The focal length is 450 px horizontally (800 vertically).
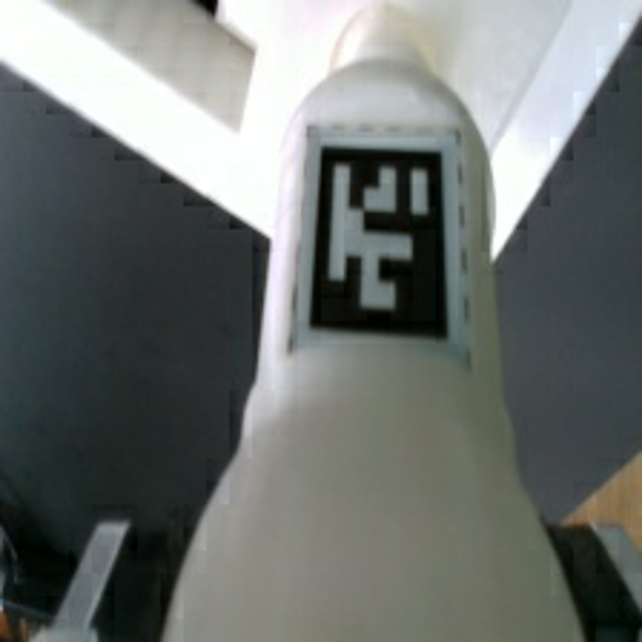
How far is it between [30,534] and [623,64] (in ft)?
1.500

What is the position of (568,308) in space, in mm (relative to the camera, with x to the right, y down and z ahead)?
(117, -2, 218)

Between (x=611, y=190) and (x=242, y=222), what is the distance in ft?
0.522

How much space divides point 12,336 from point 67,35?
174 millimetres

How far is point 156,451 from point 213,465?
0.129ft

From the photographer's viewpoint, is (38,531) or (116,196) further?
(38,531)

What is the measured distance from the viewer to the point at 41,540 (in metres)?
0.394

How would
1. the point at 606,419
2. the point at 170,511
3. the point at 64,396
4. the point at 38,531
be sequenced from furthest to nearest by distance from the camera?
the point at 38,531
the point at 170,511
the point at 64,396
the point at 606,419

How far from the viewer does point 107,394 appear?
28.4 centimetres

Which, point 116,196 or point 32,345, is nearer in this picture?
point 116,196

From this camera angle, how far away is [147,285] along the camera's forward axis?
237 mm

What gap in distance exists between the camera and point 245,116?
0.153m

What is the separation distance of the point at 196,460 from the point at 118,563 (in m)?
0.233

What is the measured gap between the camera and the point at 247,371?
26.1cm

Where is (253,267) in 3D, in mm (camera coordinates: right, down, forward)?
(-36, -13, 224)

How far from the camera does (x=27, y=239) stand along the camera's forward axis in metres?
0.229

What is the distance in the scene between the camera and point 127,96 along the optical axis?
0.487 ft

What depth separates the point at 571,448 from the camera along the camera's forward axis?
0.267 meters

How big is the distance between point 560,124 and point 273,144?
0.300 ft

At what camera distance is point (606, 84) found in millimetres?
167

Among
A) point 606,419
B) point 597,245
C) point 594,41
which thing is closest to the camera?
point 594,41

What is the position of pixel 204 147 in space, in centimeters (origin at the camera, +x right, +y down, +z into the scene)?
(-4.1, -3.2, 15.5)

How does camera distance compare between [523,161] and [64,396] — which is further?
[64,396]
